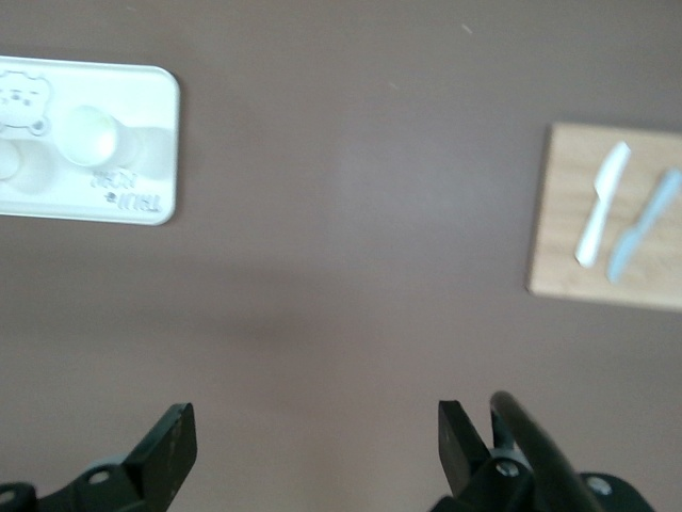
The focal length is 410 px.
Q: Tell me the distance between the camera and the board located at [554, 268].
A. 58.5 cm B. 31.3 cm
A: A. 58.5 cm
Q: Estimate the distance that separates the spot at [144, 372] and the board located at [554, 268].
A. 109.0 cm B. 62.2 cm
A: B. 62.2 cm
Q: How much distance separates the camera from the tray located at [140, 204]?
A. 256.8 cm B. 59.4 cm C. 123.5 cm
A: B. 59.4 cm
Q: distance camera the spot at [220, 445]
A. 62.5 cm B. 132.6 cm C. 91.1 cm
A: A. 62.5 cm
Q: Let me know the depth of the spot at [96, 420].
A. 62.5 cm B. 38.0 cm
A: A. 62.5 cm
Q: Please report the distance between the lens and the spot at [286, 246].
A. 38.2 cm B. 59.9 cm
A: B. 59.9 cm
Q: Distance of the spot at [644, 182] from the lens?
A. 85.1 cm B. 38.1 cm C. 56.9 cm D. 25.5 cm
A: C. 56.9 cm
